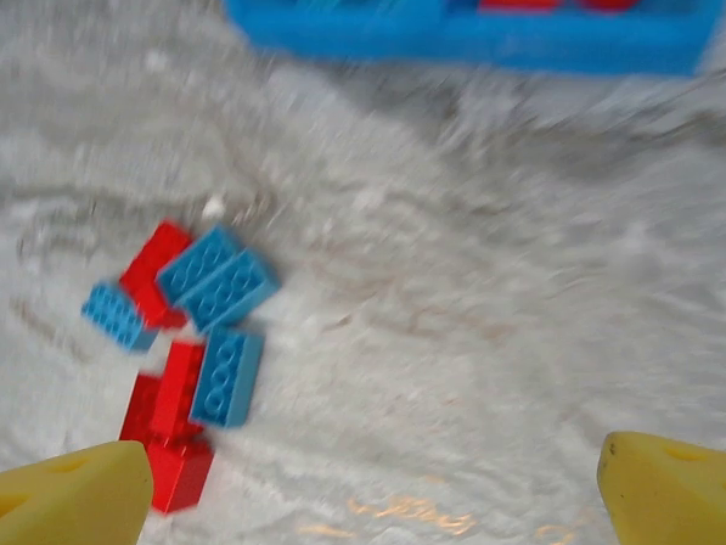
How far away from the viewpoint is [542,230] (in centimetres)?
29.2

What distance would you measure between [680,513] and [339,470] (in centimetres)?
25.6

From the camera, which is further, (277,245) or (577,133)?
(277,245)

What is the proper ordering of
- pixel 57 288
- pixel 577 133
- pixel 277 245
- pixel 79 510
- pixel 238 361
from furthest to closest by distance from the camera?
pixel 57 288, pixel 277 245, pixel 238 361, pixel 577 133, pixel 79 510

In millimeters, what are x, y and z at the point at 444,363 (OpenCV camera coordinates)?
(51, 56, 294)

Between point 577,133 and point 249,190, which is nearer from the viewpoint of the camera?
point 577,133

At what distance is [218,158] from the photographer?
1.299 ft

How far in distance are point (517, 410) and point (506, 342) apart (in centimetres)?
4.0

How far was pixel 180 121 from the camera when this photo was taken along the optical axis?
42.1cm

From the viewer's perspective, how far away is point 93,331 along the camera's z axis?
39.9 cm

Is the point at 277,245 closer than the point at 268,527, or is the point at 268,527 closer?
the point at 268,527

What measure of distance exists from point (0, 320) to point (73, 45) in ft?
0.956

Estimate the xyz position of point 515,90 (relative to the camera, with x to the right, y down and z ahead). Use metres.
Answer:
(0.103, -0.123, 0.320)

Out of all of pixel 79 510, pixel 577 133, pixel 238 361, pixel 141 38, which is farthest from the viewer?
pixel 141 38

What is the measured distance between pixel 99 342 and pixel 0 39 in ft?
1.346

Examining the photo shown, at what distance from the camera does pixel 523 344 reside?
281mm

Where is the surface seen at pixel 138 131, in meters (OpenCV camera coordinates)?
(-0.206, -0.129, 0.437)

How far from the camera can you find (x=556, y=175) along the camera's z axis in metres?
0.297

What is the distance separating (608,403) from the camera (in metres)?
0.258

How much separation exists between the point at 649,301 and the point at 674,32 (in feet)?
0.459

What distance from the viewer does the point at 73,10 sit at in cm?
51.5

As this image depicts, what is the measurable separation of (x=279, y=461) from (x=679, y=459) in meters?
0.280

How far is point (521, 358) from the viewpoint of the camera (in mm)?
279
